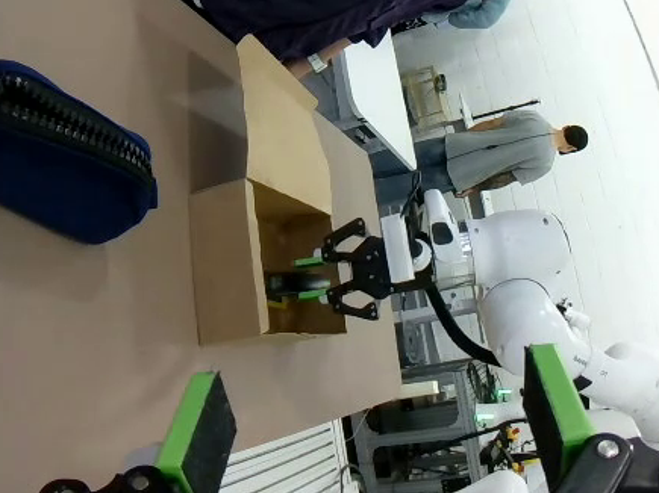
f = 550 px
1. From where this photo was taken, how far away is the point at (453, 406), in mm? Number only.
2490
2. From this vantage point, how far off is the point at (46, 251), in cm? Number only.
44.0
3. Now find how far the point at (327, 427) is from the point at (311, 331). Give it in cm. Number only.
42.8
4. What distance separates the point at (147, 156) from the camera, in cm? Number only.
46.4
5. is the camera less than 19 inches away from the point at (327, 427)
No.
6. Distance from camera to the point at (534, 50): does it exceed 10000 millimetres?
No.
